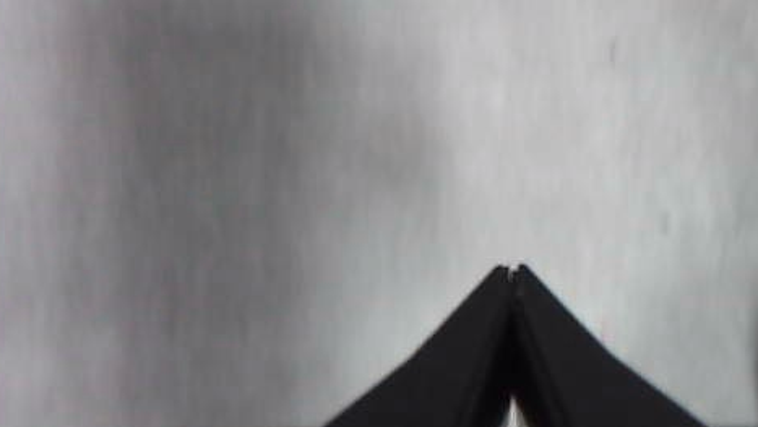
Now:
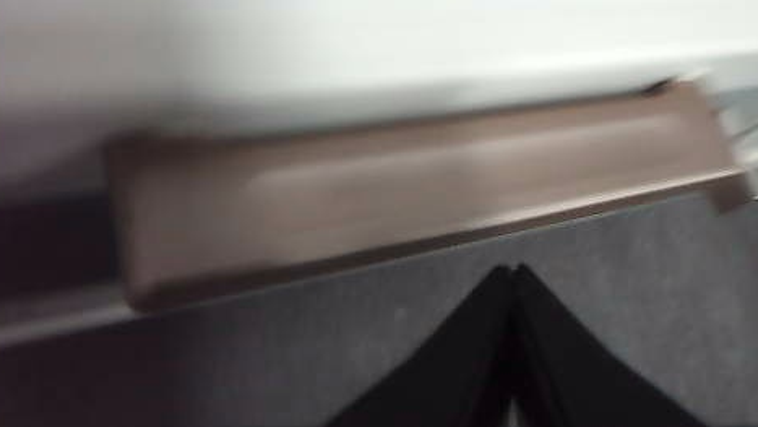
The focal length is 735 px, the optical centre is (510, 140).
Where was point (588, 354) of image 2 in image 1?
on the gripper
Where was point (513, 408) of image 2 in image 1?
on the gripper
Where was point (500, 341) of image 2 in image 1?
on the gripper
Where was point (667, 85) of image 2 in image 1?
out of view
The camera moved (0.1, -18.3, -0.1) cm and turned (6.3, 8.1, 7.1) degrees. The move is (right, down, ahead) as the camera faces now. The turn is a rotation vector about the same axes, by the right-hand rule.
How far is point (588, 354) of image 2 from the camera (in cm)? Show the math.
Match in image 1: it moves with the camera, so can't triangulate
Depth by eye ≈ 9.5 cm
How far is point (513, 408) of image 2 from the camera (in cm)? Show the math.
Match in image 1: it moves with the camera, so can't triangulate
Depth by eye ≈ 12.3 cm
